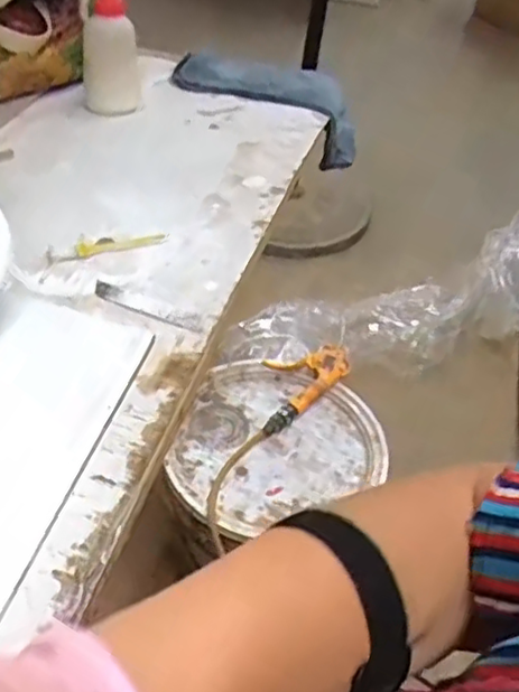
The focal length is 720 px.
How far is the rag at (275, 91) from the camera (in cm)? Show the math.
Edge pixels: (180, 60), (355, 160)
True size parallel to the image plane: about 24.9 cm
Size in pixels = sqrt((355 - 180)^2 + (160 - 60)^2) = 202 px
Distance from the camera = focal length * true size / size in pixels = 720 * 24.9 / 202 = 88.8 cm
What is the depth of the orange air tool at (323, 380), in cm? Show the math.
Edge pixels: (343, 348), (263, 437)
True size parallel to the image plane: about 17.1 cm
Size in pixels = sqrt((343 - 263)^2 + (437 - 348)^2) = 120 px
Distance from the camera = focal length * true size / size in pixels = 720 * 17.1 / 120 = 102.6 cm
